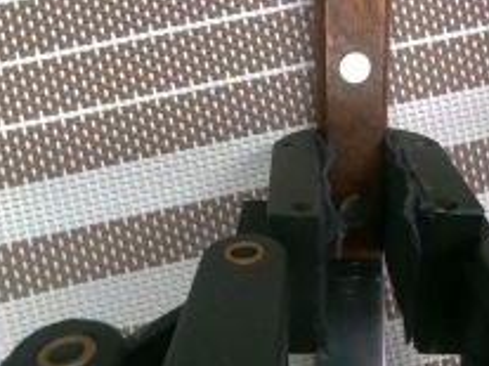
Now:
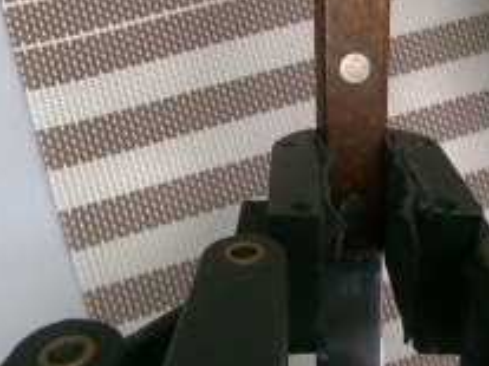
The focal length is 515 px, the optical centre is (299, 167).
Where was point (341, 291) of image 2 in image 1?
moved
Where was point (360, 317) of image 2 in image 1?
on the gripper
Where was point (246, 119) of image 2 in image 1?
hidden
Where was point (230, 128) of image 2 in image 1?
hidden
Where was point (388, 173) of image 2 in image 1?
on the gripper
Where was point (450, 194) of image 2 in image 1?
on the gripper
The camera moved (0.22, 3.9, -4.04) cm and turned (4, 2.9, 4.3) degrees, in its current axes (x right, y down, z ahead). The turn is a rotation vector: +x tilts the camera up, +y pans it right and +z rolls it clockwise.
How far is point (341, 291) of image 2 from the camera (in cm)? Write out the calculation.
Match in image 1: it moved, so can't triangulate
Estimated depth ~ 9.8 cm
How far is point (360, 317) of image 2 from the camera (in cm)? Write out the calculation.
Match in image 1: it moves with the camera, so can't triangulate
Estimated depth ~ 9.8 cm
